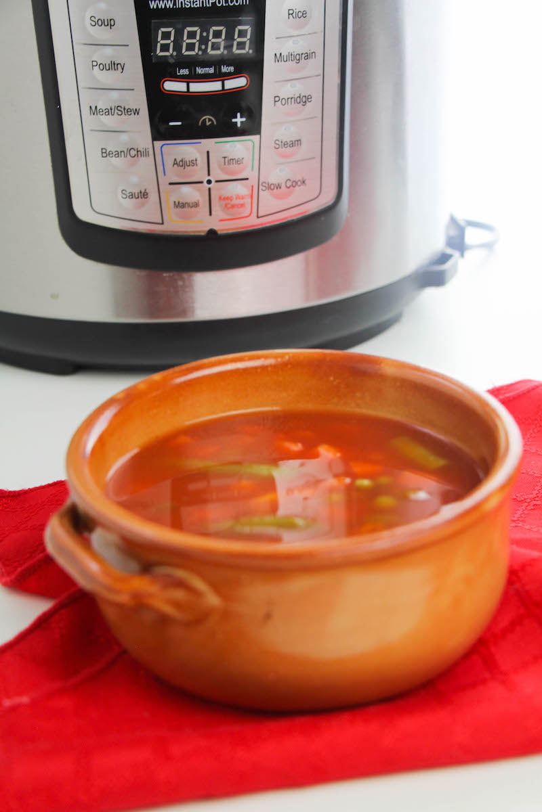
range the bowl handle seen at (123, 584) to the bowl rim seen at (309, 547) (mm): 56
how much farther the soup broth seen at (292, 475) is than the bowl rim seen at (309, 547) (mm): 91
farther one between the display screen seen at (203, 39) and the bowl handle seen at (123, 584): display screen
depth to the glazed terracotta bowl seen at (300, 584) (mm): 417
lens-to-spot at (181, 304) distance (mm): 702
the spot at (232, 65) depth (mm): 645
